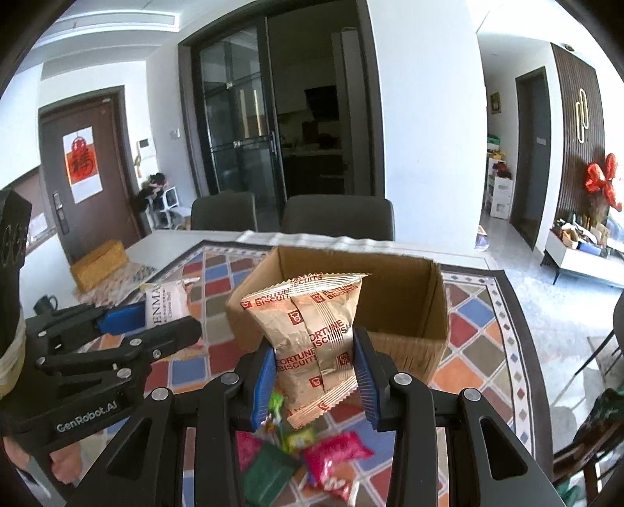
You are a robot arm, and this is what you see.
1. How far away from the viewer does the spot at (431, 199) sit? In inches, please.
47.9 inches.
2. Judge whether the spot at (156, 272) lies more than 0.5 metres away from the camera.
Yes.
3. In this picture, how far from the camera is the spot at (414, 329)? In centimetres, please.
34.7 centimetres.
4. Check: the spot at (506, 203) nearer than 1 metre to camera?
No.
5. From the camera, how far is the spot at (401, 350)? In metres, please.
0.182 metres.
